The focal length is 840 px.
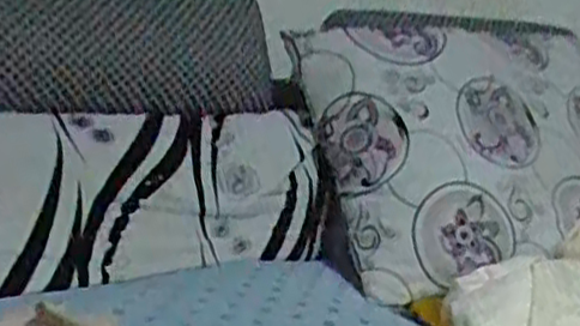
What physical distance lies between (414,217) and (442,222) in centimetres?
4.9

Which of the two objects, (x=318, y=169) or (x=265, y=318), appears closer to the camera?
(x=265, y=318)

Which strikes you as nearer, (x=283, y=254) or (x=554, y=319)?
(x=554, y=319)

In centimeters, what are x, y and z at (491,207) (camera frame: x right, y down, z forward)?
(35.8, 8.0, 147.5)

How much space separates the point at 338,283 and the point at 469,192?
0.928 ft

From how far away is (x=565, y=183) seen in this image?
1.591m

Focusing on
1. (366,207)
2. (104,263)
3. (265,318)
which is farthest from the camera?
(366,207)

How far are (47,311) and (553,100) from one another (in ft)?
3.514

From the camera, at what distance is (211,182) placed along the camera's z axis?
1492 mm

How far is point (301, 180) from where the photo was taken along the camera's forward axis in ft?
5.065

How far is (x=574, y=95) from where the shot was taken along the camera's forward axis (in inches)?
67.37

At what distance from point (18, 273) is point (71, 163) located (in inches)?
7.24

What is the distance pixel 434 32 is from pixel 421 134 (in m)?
0.235

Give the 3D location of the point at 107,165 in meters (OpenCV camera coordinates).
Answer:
(-0.338, 0.006, 1.580)

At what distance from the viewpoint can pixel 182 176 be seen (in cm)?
139.1

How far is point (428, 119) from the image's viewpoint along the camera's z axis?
150.8 cm

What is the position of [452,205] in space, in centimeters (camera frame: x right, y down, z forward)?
(28.0, 7.3, 143.8)

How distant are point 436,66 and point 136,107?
1.971 feet

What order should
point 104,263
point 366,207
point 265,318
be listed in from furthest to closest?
point 366,207 > point 104,263 > point 265,318

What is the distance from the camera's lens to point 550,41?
68.11 inches

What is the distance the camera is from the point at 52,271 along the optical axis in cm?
123.4

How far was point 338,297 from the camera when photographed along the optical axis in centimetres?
133.8

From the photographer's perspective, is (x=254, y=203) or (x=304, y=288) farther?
(x=254, y=203)
